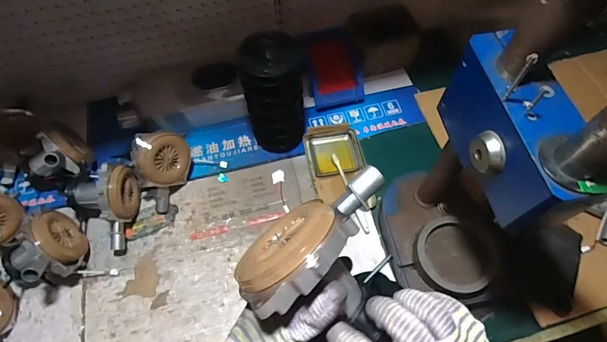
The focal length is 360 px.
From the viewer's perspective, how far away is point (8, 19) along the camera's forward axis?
63.7cm

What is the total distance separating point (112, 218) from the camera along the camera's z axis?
639mm

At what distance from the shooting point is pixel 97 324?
0.629 metres

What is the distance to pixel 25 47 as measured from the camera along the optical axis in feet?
2.277

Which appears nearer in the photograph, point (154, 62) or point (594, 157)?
point (594, 157)

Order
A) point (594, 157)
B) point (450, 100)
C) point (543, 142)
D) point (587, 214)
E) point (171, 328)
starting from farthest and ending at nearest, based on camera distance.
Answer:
point (587, 214), point (171, 328), point (450, 100), point (543, 142), point (594, 157)

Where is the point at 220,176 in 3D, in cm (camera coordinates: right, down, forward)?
(-17.2, 1.2, 75.0)

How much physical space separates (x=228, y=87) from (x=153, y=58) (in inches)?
6.90

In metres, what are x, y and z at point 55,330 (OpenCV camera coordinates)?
(-0.428, 0.274, 0.626)

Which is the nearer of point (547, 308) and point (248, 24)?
point (547, 308)

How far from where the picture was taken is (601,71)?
2.875ft

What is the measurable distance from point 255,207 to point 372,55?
1.456 ft

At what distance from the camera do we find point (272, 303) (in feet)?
0.829

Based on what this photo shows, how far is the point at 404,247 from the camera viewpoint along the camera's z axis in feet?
2.116

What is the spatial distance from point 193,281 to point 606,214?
0.775 m

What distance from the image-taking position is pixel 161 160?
2.227 feet

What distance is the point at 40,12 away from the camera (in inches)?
25.51

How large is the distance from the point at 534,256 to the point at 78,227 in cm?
83.5

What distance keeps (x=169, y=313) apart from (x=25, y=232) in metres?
0.265

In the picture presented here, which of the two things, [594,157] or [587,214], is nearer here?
[594,157]

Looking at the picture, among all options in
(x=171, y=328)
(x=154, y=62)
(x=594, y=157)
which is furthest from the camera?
(x=154, y=62)

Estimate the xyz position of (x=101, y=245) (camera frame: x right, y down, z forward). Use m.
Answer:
(-0.387, 0.143, 0.695)

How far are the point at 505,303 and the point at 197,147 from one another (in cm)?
66.9
